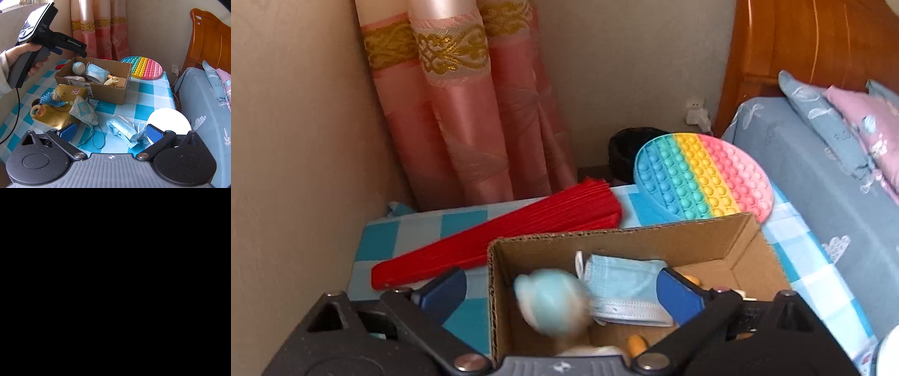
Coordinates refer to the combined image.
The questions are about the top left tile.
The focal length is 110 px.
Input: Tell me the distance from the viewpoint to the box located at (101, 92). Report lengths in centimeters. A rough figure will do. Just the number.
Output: 29
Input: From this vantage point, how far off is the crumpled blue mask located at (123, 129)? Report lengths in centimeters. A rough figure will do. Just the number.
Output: 21
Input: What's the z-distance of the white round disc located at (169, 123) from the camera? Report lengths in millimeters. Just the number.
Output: 181
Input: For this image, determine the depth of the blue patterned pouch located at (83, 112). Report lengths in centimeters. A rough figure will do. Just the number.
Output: 22
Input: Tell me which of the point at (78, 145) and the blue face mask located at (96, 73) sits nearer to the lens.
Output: point at (78, 145)
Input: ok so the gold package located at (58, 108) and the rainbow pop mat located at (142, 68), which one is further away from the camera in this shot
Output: rainbow pop mat
